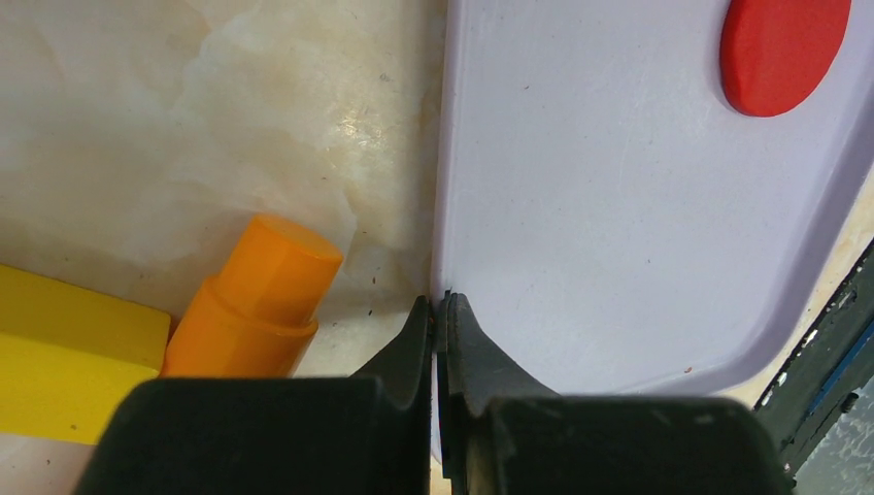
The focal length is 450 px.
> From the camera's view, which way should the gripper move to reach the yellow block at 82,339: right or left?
left
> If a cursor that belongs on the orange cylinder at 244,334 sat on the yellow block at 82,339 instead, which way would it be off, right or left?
left
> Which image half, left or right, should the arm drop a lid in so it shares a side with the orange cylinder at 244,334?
left
